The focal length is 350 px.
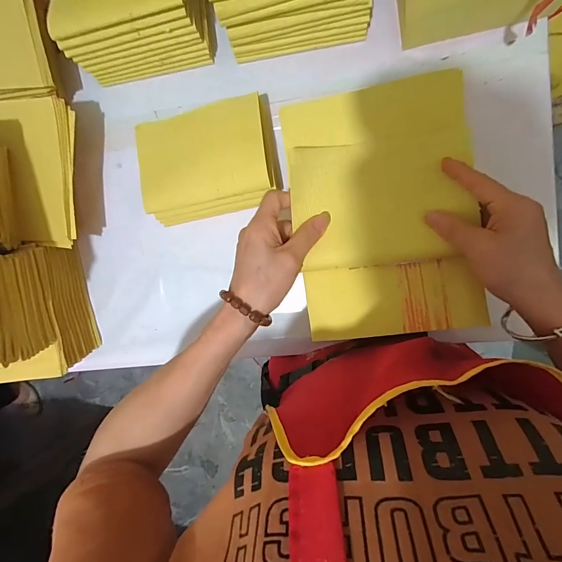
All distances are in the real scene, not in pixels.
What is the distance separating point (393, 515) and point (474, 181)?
9.50 inches

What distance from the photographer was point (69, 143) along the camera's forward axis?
1.375 feet

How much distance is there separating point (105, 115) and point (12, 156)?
0.419 feet

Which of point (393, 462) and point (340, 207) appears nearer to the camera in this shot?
point (393, 462)

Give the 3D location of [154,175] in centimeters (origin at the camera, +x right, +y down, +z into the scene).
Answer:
(-15.3, -12.7, 41.9)

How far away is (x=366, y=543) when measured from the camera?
15.6 centimetres

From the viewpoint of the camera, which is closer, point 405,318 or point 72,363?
point 405,318

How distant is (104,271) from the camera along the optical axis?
49.6 centimetres

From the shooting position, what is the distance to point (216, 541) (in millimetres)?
186

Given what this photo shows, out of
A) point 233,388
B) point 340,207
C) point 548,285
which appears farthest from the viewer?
point 233,388

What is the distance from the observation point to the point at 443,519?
0.516 ft

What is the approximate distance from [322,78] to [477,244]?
1.095ft

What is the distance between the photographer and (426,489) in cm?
17.0

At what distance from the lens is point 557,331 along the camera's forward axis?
0.812 feet

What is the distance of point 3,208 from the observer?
1.332 feet

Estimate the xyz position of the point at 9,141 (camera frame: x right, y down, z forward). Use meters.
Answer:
(-0.322, -0.166, 0.410)

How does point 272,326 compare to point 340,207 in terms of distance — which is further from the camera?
point 272,326

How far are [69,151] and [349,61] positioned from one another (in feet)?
1.21

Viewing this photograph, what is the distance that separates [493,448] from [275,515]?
4.60 inches

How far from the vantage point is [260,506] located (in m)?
0.18

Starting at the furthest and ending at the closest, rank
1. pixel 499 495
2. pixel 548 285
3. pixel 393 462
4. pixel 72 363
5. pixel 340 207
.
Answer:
1. pixel 72 363
2. pixel 340 207
3. pixel 548 285
4. pixel 393 462
5. pixel 499 495

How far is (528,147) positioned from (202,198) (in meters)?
0.39

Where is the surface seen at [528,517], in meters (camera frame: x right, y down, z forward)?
(0.107, 0.103, 0.151)
